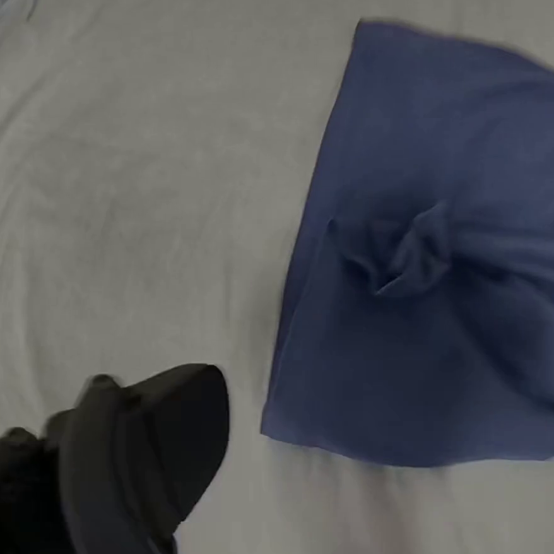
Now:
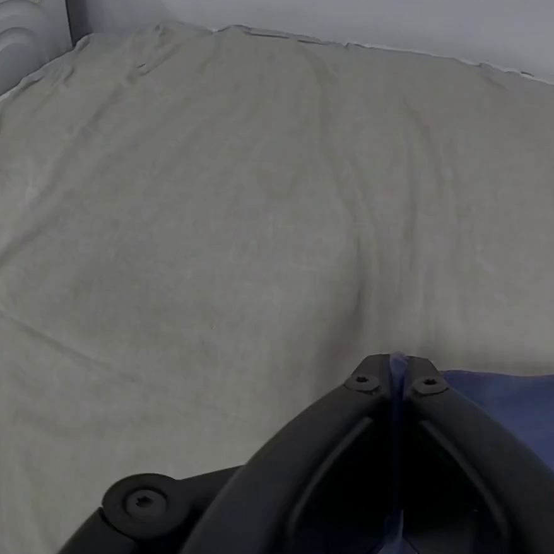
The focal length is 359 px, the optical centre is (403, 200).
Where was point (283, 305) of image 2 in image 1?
[321, 95]
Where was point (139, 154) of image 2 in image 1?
out of view
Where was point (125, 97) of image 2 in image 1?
out of view
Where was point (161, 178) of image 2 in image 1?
[203, 6]
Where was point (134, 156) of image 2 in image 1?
out of view
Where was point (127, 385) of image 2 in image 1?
[148, 176]
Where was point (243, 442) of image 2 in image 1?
[263, 221]
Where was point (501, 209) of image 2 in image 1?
[549, 45]
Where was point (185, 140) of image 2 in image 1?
out of view
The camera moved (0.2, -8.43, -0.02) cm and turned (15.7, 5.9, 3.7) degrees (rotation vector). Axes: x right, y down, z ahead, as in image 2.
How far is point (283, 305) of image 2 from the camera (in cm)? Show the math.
Match in image 1: (321, 95)
Lens distortion: too large to triangulate
Depth by eye ≈ 26.4 cm
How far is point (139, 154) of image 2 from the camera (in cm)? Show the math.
Match in image 1: out of view, so can't triangulate
Depth by eye ≈ 36.3 cm
